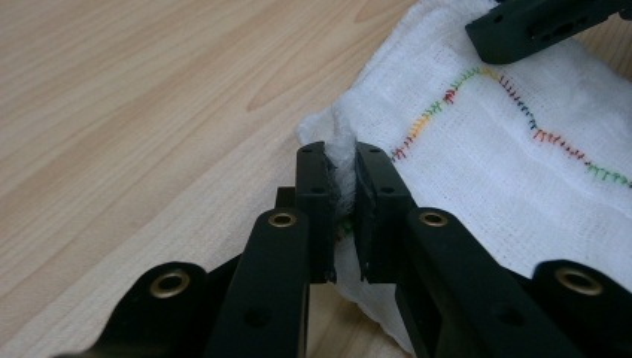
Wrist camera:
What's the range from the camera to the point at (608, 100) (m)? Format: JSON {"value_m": 0.129}
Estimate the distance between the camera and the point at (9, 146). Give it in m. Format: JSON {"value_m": 0.127}
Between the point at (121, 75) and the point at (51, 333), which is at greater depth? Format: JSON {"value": "point at (121, 75)"}
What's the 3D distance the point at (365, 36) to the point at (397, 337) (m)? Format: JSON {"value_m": 0.136}
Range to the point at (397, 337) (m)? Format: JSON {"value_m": 0.088}
